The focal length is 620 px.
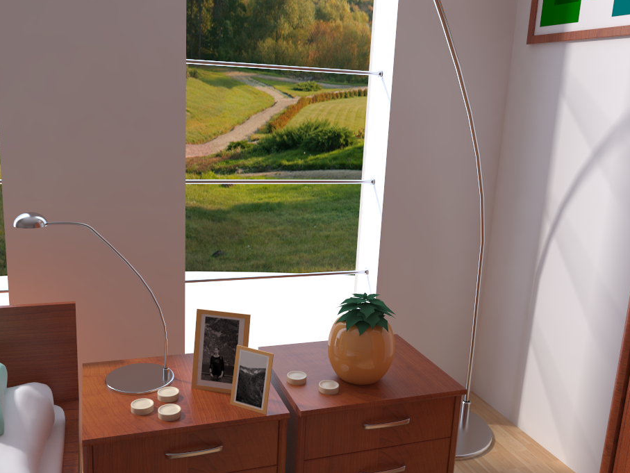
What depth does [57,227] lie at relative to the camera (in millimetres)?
1798

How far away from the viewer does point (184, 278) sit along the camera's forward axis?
1966mm

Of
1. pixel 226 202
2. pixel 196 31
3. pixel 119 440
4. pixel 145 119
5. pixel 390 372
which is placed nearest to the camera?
pixel 119 440

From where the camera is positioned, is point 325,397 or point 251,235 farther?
point 251,235

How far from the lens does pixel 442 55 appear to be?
6.89ft

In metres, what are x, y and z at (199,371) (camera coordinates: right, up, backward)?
(-0.28, -0.32, -1.47)

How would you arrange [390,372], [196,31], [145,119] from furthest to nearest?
[196,31], [145,119], [390,372]

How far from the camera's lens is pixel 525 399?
7.15 feet

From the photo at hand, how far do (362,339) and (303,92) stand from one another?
2.64 meters

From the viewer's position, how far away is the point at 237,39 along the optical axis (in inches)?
147

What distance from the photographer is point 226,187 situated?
393cm

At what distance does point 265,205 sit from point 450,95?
2.03 meters

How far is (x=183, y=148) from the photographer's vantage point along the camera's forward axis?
187 cm

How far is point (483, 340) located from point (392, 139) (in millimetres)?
885

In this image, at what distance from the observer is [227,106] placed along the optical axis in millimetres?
3821

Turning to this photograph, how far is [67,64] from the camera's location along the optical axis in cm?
171

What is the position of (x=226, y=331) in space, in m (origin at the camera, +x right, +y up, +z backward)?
(-0.21, -0.23, -1.45)

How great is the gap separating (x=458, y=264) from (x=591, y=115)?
0.72 metres

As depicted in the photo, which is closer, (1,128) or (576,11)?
(1,128)

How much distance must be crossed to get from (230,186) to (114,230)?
6.90 feet

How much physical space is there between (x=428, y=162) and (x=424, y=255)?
34 centimetres

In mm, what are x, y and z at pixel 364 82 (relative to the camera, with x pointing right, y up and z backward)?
(308, 964, -3851)

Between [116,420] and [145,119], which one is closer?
[116,420]
